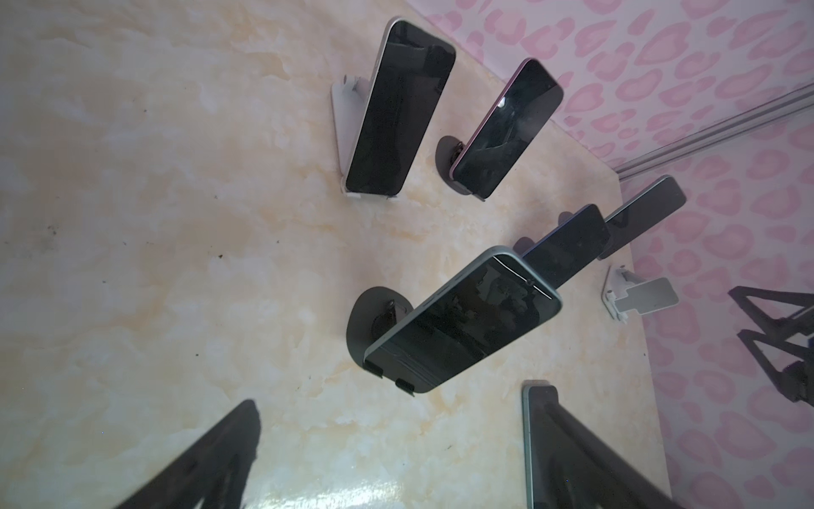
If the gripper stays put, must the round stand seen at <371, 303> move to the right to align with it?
yes
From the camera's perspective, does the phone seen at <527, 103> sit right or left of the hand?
right
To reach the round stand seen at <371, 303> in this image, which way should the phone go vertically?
down
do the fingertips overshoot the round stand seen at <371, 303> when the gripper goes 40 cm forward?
yes
